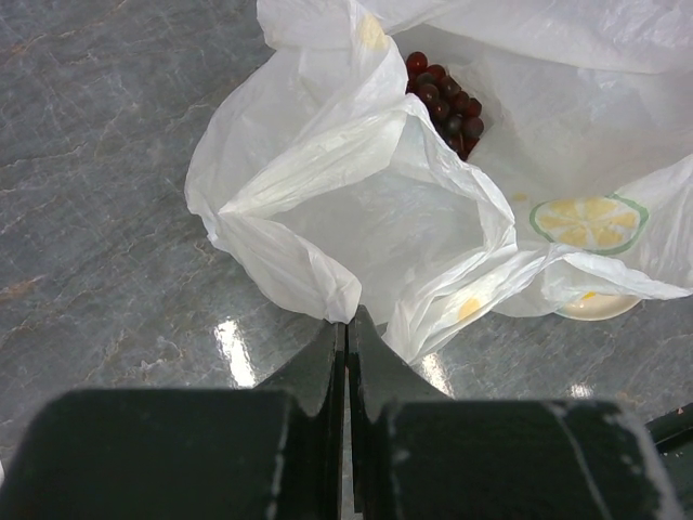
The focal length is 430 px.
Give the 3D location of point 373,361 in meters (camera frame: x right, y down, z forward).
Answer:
(0.005, 0.023, 0.096)

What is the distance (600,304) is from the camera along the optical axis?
0.441 m

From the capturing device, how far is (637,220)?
0.778 feet

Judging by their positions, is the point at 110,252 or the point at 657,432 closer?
the point at 110,252

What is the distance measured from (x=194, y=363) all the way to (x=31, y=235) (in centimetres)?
17.6

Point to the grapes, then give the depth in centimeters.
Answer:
[446, 100], 38.5 centimeters

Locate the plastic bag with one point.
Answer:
[357,206]

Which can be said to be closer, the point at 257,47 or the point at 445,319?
the point at 445,319

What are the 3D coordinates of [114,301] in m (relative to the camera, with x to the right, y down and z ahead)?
(-0.208, 0.035, 0.367)

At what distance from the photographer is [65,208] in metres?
0.366

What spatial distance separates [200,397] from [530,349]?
0.451 metres

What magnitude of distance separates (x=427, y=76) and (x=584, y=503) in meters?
0.394

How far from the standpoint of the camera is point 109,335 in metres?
0.365

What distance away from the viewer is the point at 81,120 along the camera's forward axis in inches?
14.74

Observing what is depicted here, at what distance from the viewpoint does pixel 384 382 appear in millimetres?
84

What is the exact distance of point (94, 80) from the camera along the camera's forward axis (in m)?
0.379

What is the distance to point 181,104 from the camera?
391mm

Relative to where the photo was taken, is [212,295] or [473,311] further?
[212,295]
